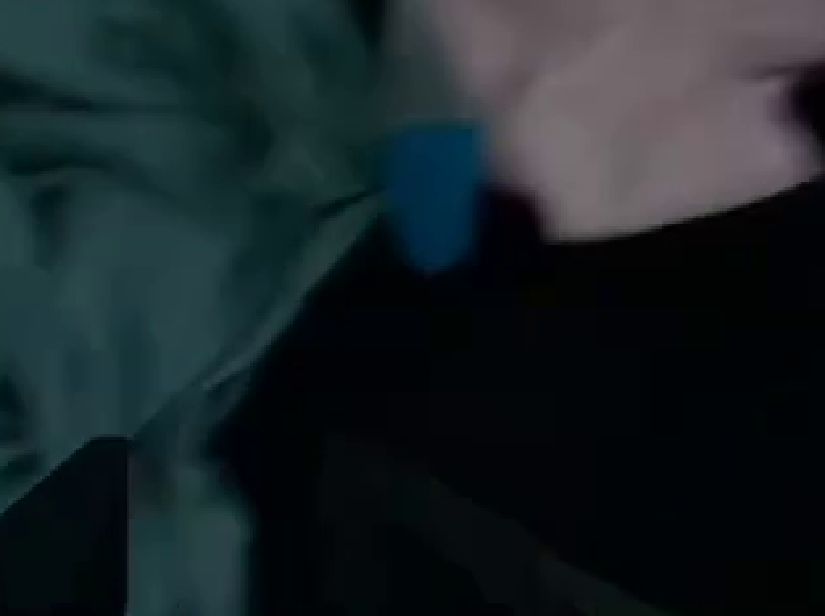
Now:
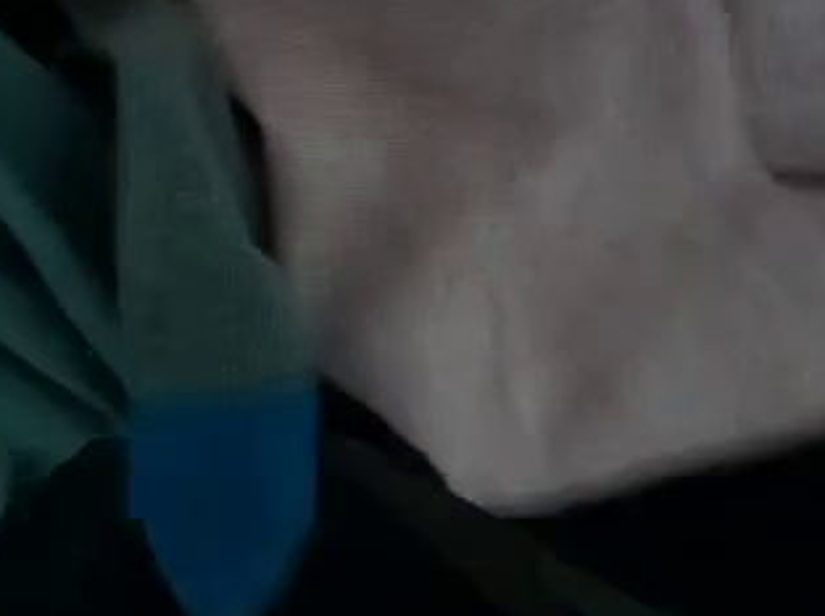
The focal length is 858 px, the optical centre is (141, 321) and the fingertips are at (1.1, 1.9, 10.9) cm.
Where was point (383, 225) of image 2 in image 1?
[508, 78]
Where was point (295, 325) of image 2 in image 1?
[469, 98]
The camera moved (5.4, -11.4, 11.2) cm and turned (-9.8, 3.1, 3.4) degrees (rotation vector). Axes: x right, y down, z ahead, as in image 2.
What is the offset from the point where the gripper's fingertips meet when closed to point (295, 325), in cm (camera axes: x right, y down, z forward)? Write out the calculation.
In image 1: (469, 98)
Lens distortion: small
Corrected for the turn = (469, 98) rotated by (9.8, -3.1, -3.4) degrees = (417, -81)
Parallax in y = -81 - 325 = -406 px
Pixels from centre = -81 - 321 = -402 px
Depth = (focal length * move down - pixels from centre * move ahead) / parallax = (858 * (-11.4) - (-402) * 11.2) / (-406) = (-9781.2 - (-4502.4)) / (-406) = -5278.8 / (-406) = 13.0 cm
Right of the camera = (x - centre x) * depth / focal length = (295 - 141) * 13.0 / 858 = 2.3 cm
Down from the camera = (y - centre y) * depth / focal length = (325 - 321) * 13.0 / 858 = 0.1 cm
Offset = (right, down, depth) - fingertips = (2.3, 0.1, 13.0) - (1.1, 1.9, 10.9) = (1.2, -1.8, 2.1) cm
Would the fingertips close on that exact spot? no
